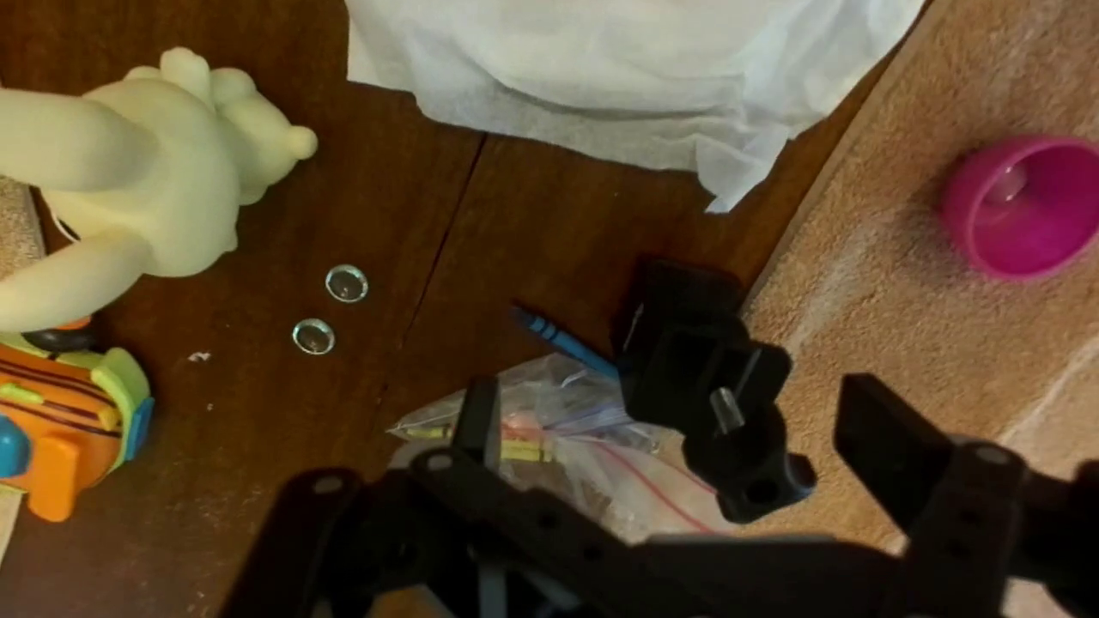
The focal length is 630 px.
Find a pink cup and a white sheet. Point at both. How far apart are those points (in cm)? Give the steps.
Pink cup: pixel (1030, 224), depth ≈ 26.9 cm
White sheet: pixel (618, 78), depth ≈ 23.9 cm
Difference across the image ≈ 18.6 cm
Depth difference = 26.9 − 23.9 = 3.0 cm
Distance = √(difference across the image² + depth difference²) = √(18.6² + 3.0²) = 18.8 cm
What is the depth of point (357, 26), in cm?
23.7
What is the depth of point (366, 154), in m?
0.264
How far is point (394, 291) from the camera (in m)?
0.295
